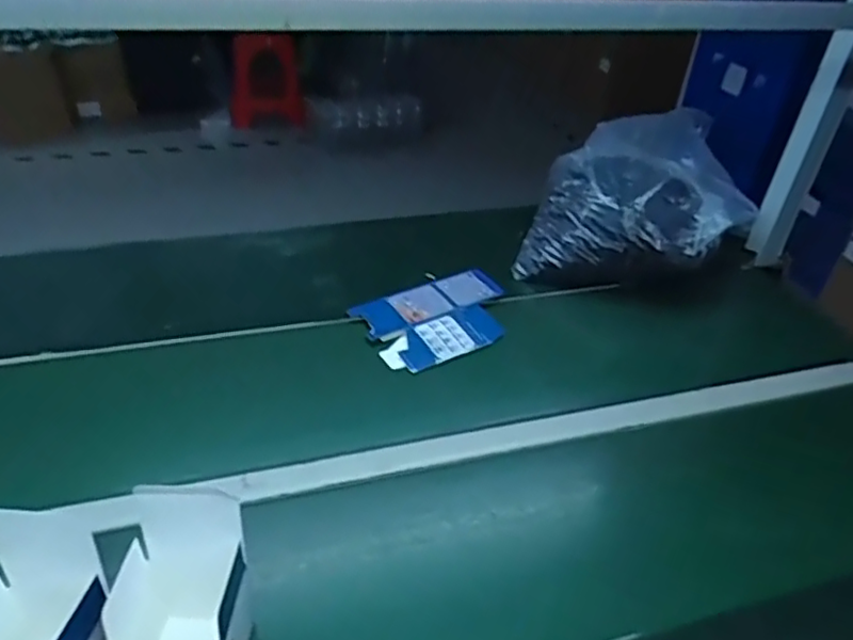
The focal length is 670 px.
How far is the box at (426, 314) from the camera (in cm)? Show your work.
Opposite edges: (368, 336), (503, 293)
Physical span ~ 21.1 cm
Span in the image = sqrt((503 - 368)**2 + (336 - 293)**2) = 142 px
Depth = focal length * physical span / span in the image = 670 * 21.1 / 142 = 99.6 cm
